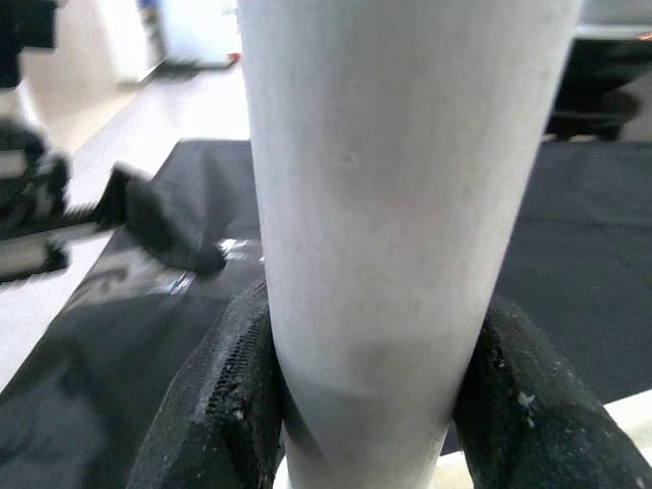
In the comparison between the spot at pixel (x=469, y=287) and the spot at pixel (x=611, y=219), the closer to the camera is the spot at pixel (x=469, y=287).
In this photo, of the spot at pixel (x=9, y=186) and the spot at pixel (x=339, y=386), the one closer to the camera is the spot at pixel (x=339, y=386).
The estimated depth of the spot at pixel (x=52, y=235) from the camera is 7 inches.
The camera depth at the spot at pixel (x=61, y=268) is 8 inches.
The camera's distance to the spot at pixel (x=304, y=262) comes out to 2 inches.
